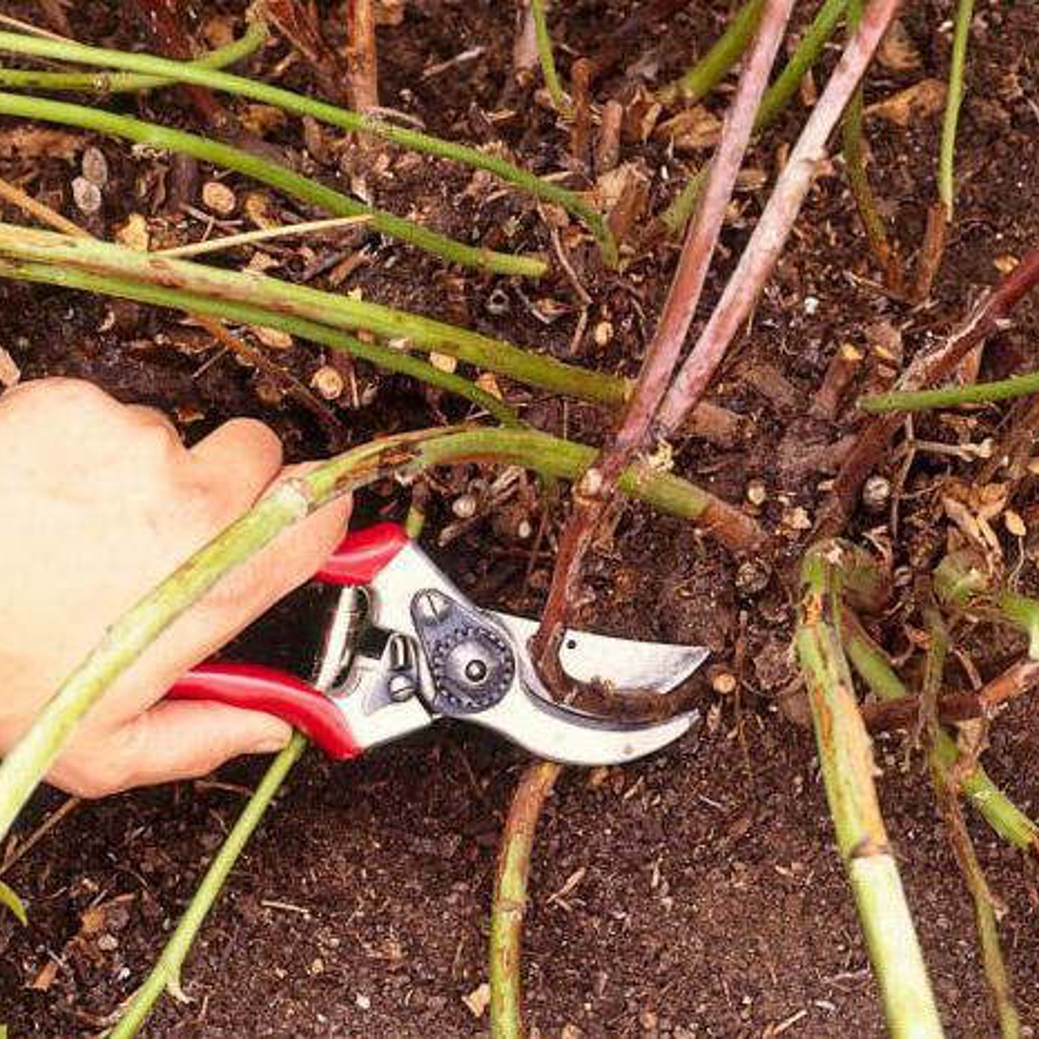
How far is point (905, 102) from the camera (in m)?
0.53
